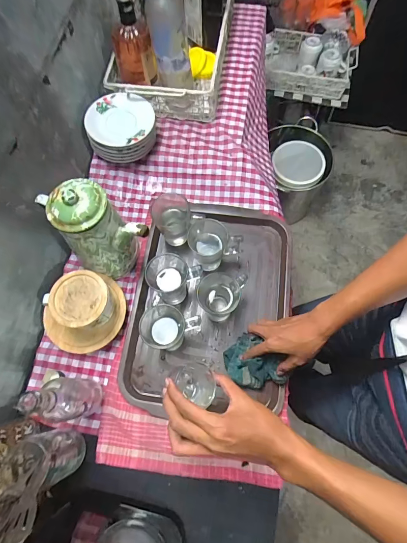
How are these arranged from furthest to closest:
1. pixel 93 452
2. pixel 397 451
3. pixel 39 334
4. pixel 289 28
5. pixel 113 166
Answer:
pixel 289 28
pixel 113 166
pixel 39 334
pixel 93 452
pixel 397 451

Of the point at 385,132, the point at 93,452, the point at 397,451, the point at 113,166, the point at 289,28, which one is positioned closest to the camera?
the point at 397,451

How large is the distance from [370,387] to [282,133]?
3.933ft

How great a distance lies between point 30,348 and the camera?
61.0cm

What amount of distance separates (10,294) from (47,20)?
1.531ft

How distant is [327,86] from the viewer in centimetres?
121.4

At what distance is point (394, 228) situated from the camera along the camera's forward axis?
148.9 centimetres

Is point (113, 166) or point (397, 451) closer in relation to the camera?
point (397, 451)

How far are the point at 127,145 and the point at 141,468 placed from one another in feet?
2.009

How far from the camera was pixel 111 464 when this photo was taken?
21.04 inches

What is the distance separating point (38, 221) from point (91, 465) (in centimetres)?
44.6

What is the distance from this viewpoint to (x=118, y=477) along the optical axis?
1.725ft

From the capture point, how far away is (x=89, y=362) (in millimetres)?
591

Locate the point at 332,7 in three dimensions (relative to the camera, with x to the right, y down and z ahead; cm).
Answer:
(55.5, -113.0, 131.4)

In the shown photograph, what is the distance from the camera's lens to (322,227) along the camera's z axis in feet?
4.937

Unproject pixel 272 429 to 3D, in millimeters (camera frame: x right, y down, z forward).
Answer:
(77, 176, 342)

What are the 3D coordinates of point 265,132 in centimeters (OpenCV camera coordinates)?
(17.4, -38.8, 85.8)

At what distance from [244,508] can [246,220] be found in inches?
20.98

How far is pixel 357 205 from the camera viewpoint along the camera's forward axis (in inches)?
61.28

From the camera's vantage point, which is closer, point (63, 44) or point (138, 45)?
point (63, 44)

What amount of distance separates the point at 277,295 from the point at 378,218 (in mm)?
1177

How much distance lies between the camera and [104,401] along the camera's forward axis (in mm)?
570

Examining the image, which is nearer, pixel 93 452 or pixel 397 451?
pixel 397 451
